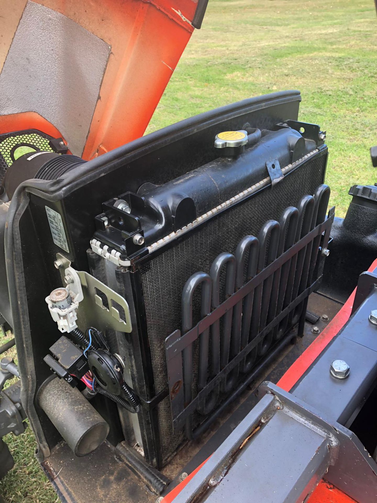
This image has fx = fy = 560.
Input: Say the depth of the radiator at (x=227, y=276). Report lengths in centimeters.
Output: From where the picture was taken, the radiator at (x=227, y=276) is about 94.4 centimeters away.
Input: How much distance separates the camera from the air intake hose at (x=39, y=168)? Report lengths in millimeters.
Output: The z-distance from the camera to the air intake hose at (x=39, y=168) is 1021 millimeters.
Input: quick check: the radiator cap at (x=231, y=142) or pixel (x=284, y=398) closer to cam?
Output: Looking at the radiator cap at (x=231, y=142) and pixel (x=284, y=398), what sits nearer the lens is pixel (x=284, y=398).
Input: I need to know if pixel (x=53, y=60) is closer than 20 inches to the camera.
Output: nope
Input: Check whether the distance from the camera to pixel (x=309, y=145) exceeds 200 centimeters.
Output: nope
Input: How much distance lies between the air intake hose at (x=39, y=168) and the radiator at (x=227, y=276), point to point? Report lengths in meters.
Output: The segment joining the air intake hose at (x=39, y=168) and the radiator at (x=227, y=276) has a length of 0.399 meters.
